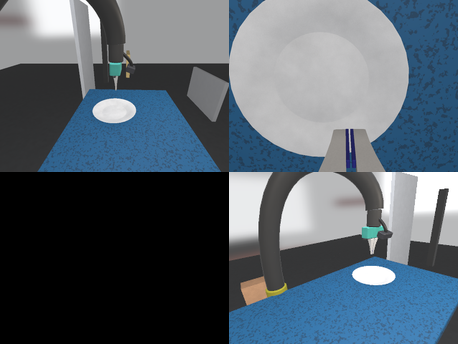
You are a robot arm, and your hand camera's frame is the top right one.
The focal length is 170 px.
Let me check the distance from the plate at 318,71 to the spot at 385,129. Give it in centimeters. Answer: Around 12.1 cm, point to point.
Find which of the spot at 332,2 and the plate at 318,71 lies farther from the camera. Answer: I'd go with the plate at 318,71.
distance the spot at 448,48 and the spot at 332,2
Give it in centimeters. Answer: approx 15.9 cm
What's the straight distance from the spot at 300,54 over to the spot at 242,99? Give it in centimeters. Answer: Best guess: 9.2 cm.
